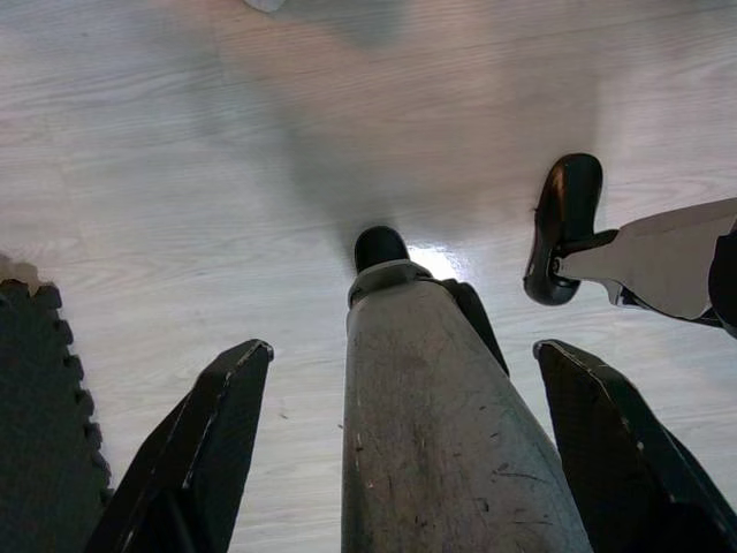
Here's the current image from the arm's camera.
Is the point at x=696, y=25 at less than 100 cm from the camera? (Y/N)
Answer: Y
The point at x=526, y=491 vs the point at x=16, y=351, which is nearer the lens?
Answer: point at x=526, y=491
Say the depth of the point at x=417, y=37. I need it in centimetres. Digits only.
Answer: 53.0
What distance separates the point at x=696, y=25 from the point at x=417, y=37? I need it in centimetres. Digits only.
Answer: 32.1
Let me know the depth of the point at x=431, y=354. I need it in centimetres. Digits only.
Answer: 16.8
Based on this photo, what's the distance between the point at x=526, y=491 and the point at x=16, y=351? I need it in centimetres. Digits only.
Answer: 61.9
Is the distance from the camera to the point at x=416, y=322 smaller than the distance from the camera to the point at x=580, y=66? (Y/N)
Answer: Y
